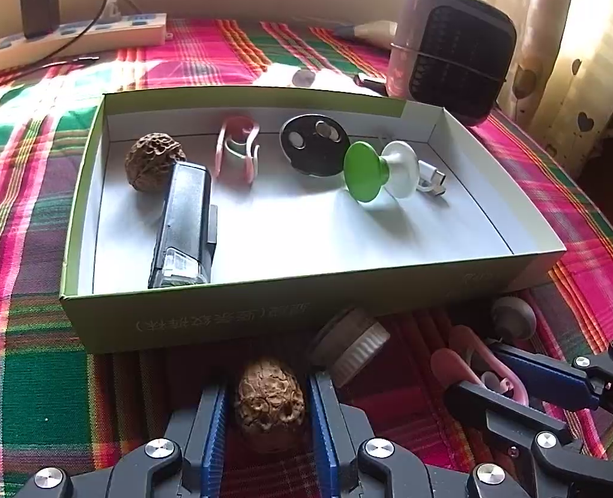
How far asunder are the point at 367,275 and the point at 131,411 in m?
0.092

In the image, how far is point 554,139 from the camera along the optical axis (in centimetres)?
76.4

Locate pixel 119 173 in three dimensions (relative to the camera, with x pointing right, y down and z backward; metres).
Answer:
(-0.100, -0.043, -0.180)

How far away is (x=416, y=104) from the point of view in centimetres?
24.9

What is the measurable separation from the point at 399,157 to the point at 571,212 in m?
0.235

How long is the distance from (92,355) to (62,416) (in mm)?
26

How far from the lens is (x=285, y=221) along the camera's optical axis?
0.597 ft

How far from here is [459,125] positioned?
0.246 meters

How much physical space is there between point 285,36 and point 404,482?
0.502m

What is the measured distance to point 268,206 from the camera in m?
0.187

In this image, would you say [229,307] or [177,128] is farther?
[177,128]

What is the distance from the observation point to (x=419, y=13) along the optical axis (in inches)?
10.23

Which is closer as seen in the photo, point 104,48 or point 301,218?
point 301,218

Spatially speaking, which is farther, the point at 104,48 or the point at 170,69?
the point at 104,48

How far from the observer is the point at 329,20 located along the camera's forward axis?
53.0 cm

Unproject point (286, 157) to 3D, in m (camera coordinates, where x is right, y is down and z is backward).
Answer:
(-0.012, -0.055, -0.219)

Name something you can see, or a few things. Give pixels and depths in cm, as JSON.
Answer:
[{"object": "green-sided cardboard box", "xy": [208, 320], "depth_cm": 11.5}, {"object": "pink clip", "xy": [451, 367], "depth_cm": 13.4}, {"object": "green-and-white spool", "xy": [379, 170], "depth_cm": 18.5}, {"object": "power strip", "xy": [63, 35], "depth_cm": 29.0}, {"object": "white ribbed cap", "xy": [355, 341], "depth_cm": 11.7}, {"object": "black bike light", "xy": [184, 227], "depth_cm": 12.9}]

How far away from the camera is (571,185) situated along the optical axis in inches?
13.89
